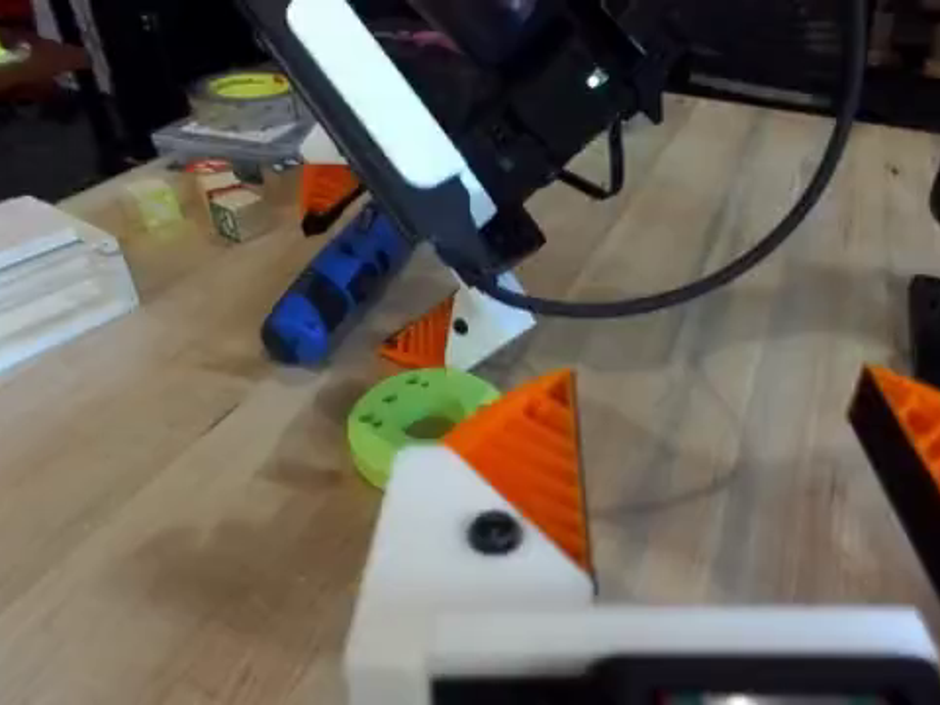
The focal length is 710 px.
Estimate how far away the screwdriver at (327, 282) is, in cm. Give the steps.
Real span ≈ 4.4 cm
Edge pixels: (308, 267), (361, 310)
Span in the image = √((361 - 308)² + (310 - 267)²) = 68 px
Distance = focal length · real span / span in the image = 710 · 4.4 / 68 = 45.9 cm
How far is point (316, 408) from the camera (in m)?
0.42
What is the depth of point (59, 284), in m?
0.46
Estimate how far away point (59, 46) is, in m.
1.37
